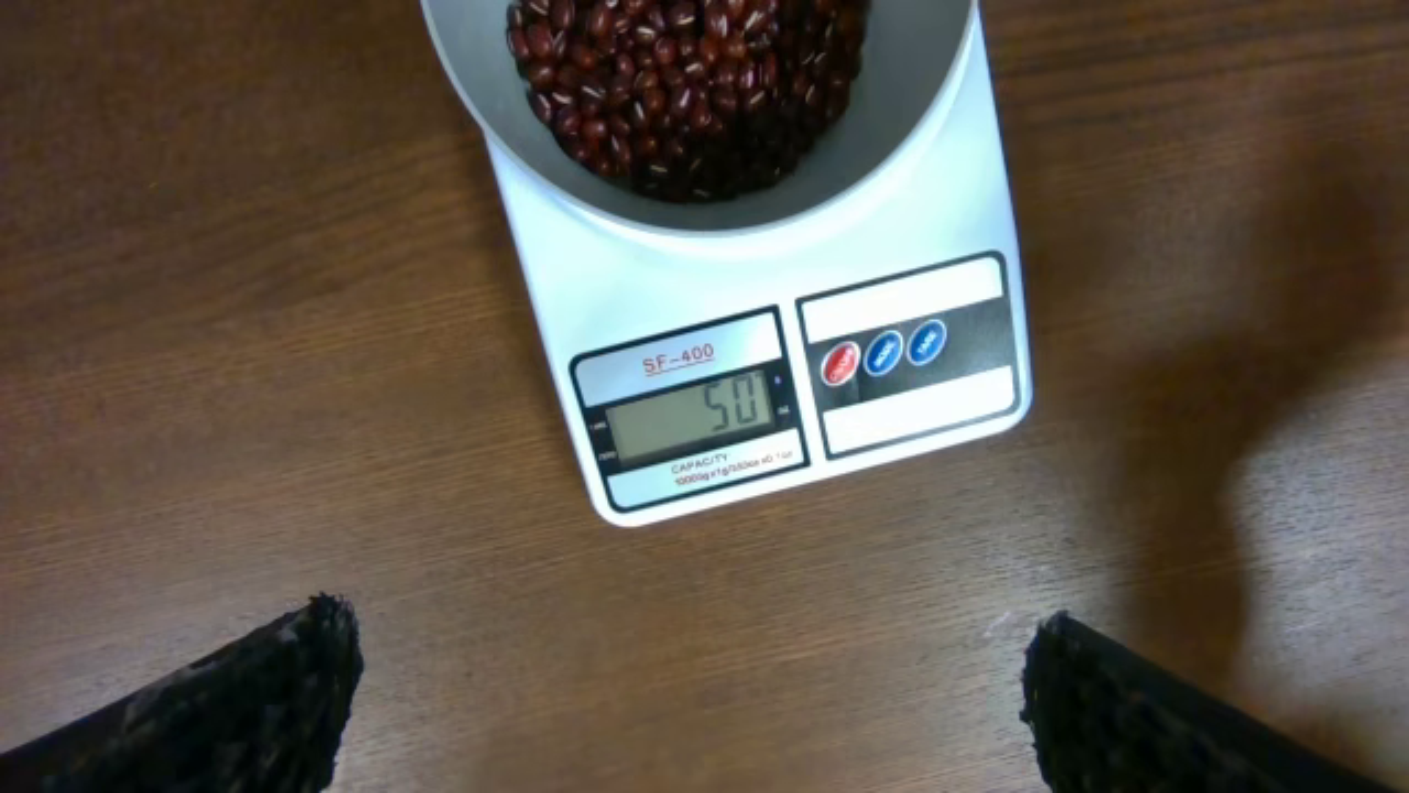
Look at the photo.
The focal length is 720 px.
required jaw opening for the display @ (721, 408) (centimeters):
2
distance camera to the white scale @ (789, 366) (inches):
9
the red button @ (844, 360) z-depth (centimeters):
23
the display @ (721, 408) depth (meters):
0.23
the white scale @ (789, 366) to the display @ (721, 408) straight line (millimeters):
26
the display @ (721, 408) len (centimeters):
5
